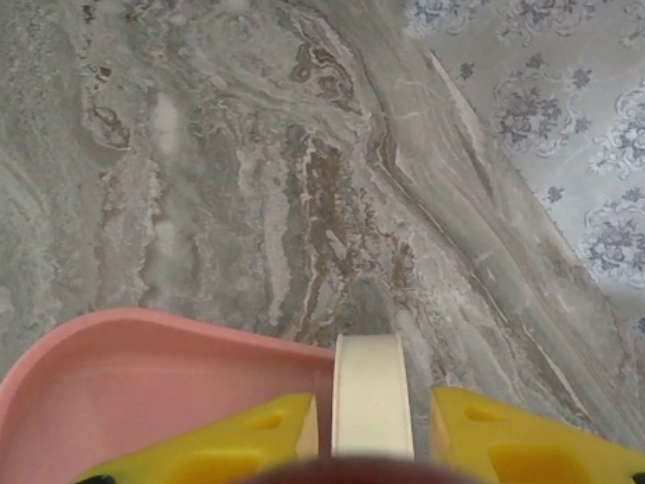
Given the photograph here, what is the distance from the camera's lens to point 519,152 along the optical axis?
1.318 feet

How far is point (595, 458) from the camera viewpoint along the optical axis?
65mm

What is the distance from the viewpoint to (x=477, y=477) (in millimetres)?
63

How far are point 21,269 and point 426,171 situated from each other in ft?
0.762

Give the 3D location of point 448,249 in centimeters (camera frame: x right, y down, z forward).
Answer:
(7.4, 0.4, 31.7)

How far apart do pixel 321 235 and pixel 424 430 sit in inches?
4.03

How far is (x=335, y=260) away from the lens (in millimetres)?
266

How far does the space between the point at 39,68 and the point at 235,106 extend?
0.087 metres

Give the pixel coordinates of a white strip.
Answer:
(371,363)

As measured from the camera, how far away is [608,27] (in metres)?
0.333

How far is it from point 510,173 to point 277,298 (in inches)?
9.55

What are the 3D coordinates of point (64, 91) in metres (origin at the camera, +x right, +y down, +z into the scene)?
(-0.105, -0.062, 0.227)

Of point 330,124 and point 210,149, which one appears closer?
point 210,149

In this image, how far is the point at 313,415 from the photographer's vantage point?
92mm

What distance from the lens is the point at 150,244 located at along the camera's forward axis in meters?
0.218

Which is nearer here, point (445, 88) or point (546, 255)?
point (546, 255)

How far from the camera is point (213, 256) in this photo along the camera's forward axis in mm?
231

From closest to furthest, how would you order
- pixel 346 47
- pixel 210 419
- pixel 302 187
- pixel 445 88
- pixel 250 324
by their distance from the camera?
pixel 210 419
pixel 250 324
pixel 302 187
pixel 346 47
pixel 445 88
